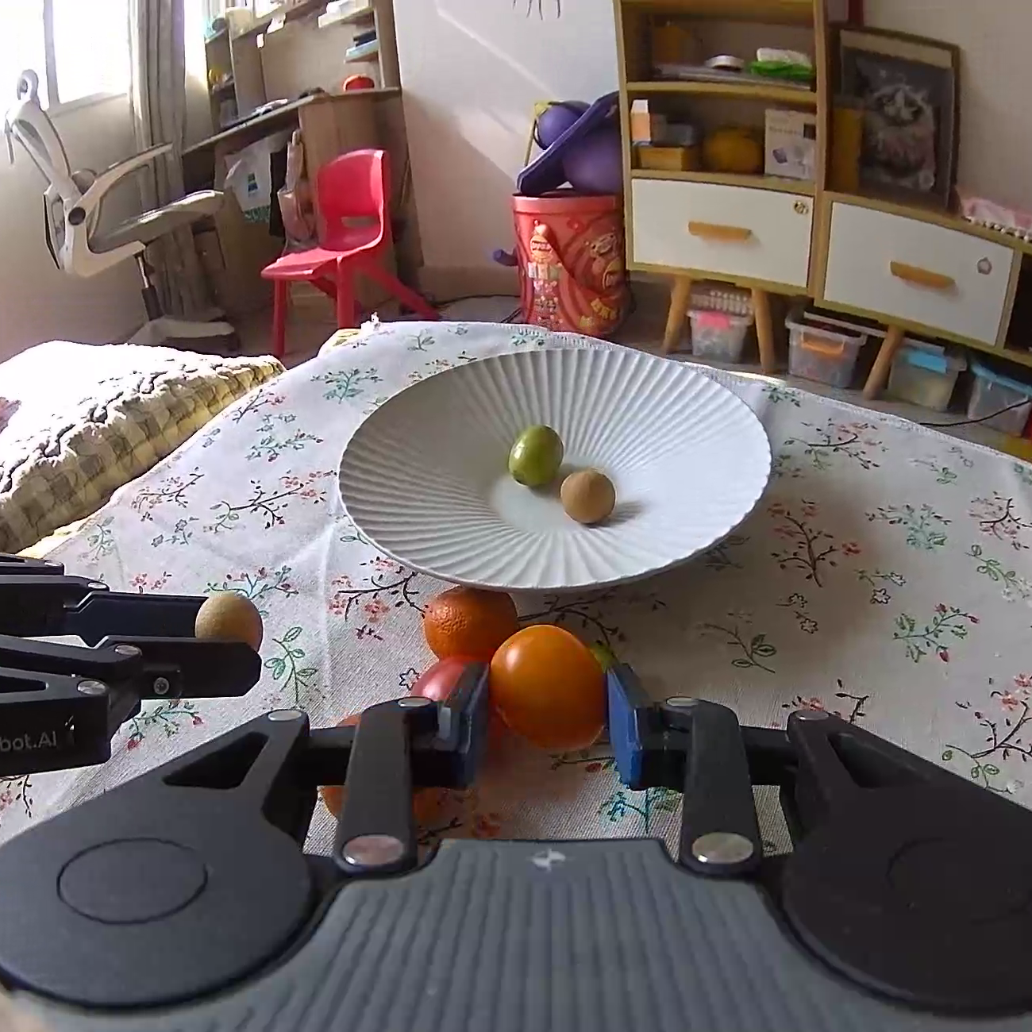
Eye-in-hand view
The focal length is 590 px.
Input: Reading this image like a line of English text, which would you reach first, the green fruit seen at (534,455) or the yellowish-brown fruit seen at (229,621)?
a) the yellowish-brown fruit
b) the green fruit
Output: a
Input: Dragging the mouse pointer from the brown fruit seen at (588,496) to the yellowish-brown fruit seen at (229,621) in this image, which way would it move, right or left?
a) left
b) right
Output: a
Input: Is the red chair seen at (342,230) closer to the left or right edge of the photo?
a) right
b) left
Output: b
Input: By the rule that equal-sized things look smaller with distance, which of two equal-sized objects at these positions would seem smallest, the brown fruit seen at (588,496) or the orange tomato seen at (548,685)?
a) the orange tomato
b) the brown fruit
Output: b
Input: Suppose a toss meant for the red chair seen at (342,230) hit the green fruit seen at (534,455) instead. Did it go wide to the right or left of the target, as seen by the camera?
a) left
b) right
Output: b
